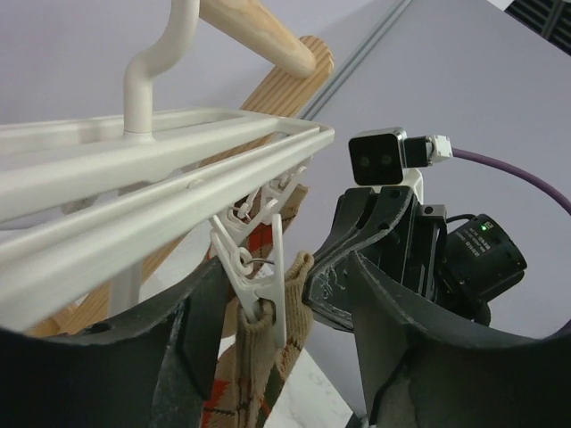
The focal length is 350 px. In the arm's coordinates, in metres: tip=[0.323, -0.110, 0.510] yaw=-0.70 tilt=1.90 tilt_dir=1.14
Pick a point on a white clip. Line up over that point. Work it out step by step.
White clip: at (274, 287)
Spot straight below the gripper: (261, 285)
Offset right in the picture ~ 0.005 m
Offset up in the picture ~ -0.001 m
Picture right, in the arm's axes = (cos(yaw), sin(yaw)) = (cos(-0.70), sin(-0.70)) = (0.765, -0.644)
Picture up, in the arm's axes = (-sin(yaw), cos(yaw)) = (0.644, 0.765)
Move = offset right * picture right + offset up * picture up = 0.005 * (0.765, -0.644) + (-0.001) * (0.644, 0.765) = (0.003, -0.004) m
New position = tip + move = (0.323, -0.110) + (0.003, -0.004) = (0.326, -0.114) m
Distance to move = sqrt(0.003**2 + (-0.004)**2) = 0.005 m
Already lined up (within 0.02 m)? 0.005 < 0.02, so yes
